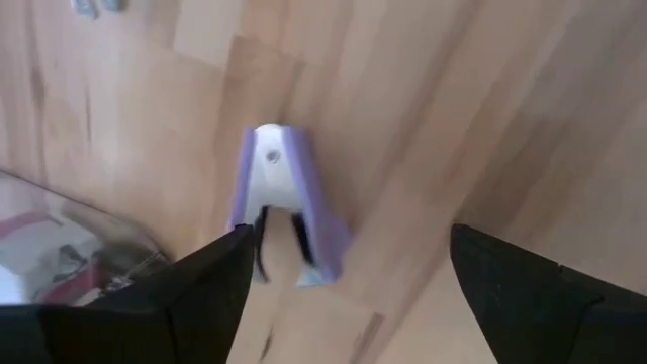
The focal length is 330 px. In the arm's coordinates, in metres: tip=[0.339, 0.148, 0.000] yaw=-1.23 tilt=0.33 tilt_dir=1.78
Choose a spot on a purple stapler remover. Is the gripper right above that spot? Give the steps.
Purple stapler remover: at (286, 206)
Where the gripper would land: (364, 227)
Error right in the picture ≈ -0.023 m
Error up in the picture ≈ 0.011 m
Picture right, in the arm's axes = (cos(yaw), sin(yaw)) = (cos(-1.23), sin(-1.23)) = (0.334, -0.942)
Picture up, in the arm's axes = (-sin(yaw), cos(yaw)) = (0.942, 0.334)
Move = error right × picture right + error up × picture up = -0.023 × (0.334, -0.942) + 0.011 × (0.942, 0.334) = (0.003, 0.025) m
New position = tip + move = (0.339, 0.148) + (0.003, 0.025) = (0.342, 0.173) m
Length of the move = √(0.003² + 0.025²) = 0.025 m
Lined up (within 0.02 m)? 0.025 ≥ 0.02, so no
